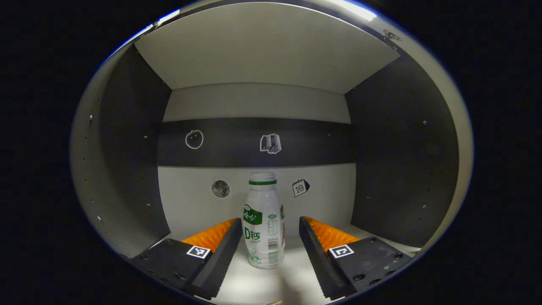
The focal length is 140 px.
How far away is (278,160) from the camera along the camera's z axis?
0.286 metres

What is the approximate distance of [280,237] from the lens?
16.2 cm

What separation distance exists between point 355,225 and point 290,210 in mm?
212

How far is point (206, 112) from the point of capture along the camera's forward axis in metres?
0.270

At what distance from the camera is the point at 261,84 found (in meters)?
0.295

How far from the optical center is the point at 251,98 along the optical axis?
0.288 m

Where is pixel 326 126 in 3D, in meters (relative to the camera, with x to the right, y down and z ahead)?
(0.139, -0.079, 0.310)

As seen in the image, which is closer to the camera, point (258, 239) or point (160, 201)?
point (258, 239)

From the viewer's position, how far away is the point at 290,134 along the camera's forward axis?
0.294 metres

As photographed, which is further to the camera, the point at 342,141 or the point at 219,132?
the point at 342,141

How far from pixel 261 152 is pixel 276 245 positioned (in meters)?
0.200

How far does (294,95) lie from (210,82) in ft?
0.710

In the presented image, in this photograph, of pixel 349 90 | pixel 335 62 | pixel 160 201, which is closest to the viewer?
pixel 335 62

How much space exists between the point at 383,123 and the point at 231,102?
34.6 centimetres

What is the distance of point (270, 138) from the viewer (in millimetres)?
286

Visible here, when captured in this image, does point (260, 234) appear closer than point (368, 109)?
Yes

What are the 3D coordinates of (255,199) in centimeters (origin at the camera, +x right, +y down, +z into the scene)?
(-1.8, 6.5, 16.4)

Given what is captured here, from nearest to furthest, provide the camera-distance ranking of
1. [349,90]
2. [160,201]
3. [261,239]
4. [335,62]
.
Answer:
[261,239] → [335,62] → [160,201] → [349,90]

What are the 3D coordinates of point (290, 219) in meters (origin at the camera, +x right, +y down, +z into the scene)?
(0.047, 0.170, 0.281)

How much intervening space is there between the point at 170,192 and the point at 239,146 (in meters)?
0.209

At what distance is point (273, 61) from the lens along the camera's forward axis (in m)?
0.216

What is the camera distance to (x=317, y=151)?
30.1 centimetres

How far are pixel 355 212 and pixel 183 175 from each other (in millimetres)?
451
